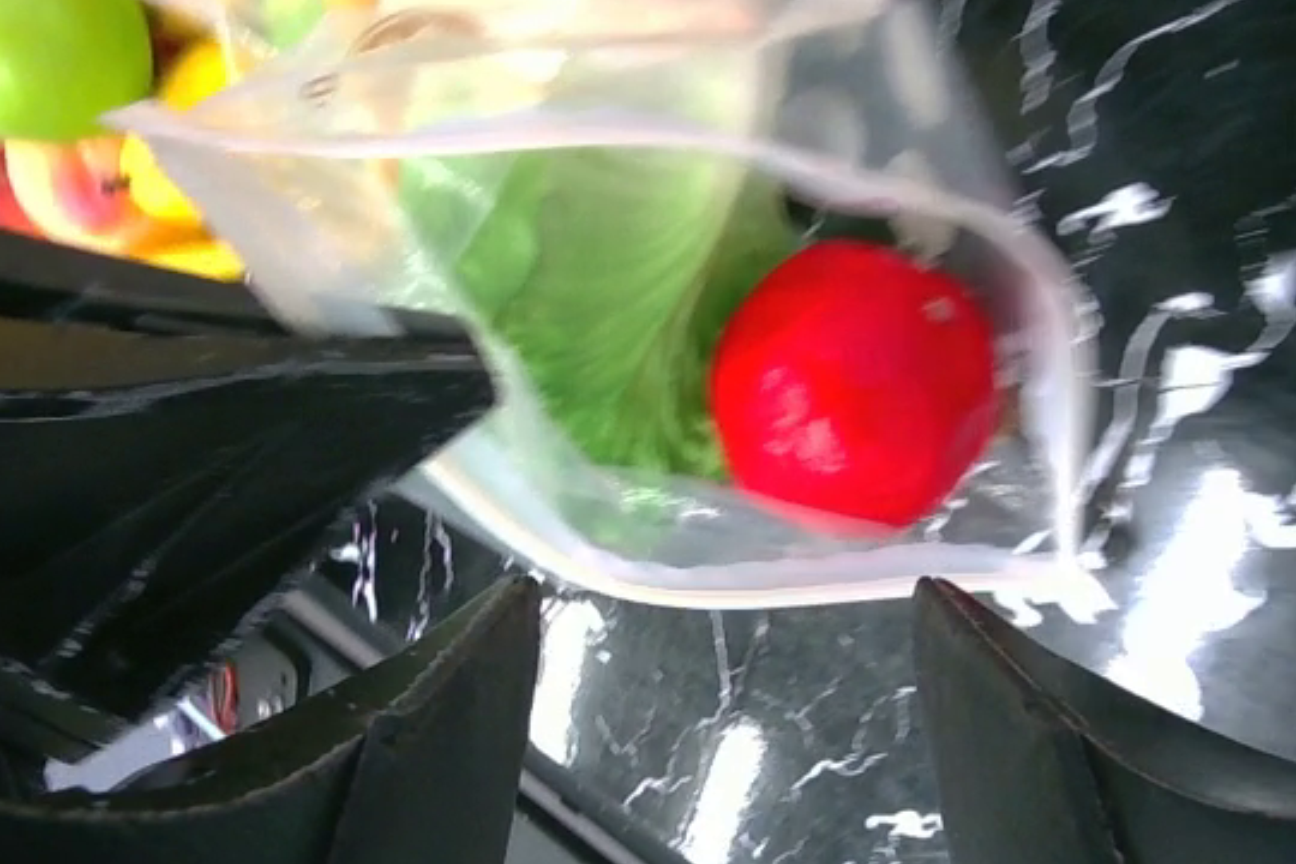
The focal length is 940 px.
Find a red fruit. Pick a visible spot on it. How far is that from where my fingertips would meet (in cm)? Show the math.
Where the fingertips would meet: at (723, 598), depth ≈ 14.9 cm
Red fruit: at (855, 363), depth ≈ 21.9 cm
Ahead = object depth - fingertip depth = 21.9 - 14.9 = 7.0 cm
Right of the fingertips ≈ 3.0 cm
Down from the fingertips ≈ -4.5 cm
Straight-line distance = √(ahead² + right² + down²) = √(7.0² + 3.0² + (-4.5)²) = 8.8 cm
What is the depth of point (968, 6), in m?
0.251
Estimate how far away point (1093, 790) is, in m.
0.076
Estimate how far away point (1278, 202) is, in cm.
22.5
